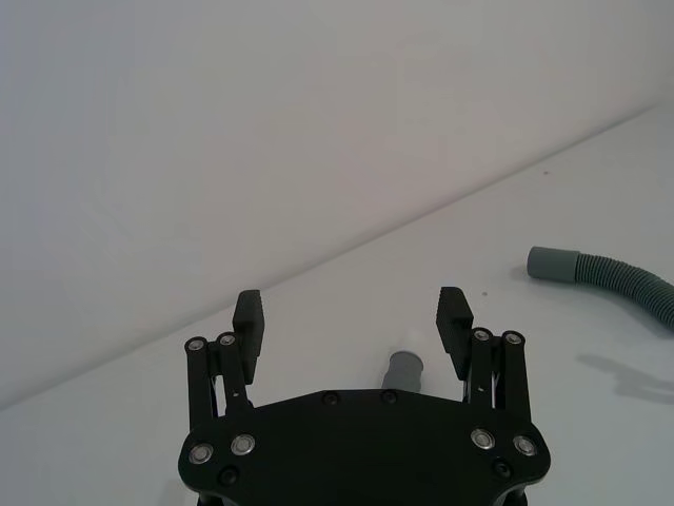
Relative to the camera, pixel <370, 80> is deeper than pixel <553, 417> by 13.8 centimetres.
The range from the camera to pixel <313, 224> is 42.1 centimetres.
Checking pixel <161, 489> against pixel <384, 20>, the one with less depth is pixel <161, 489>.
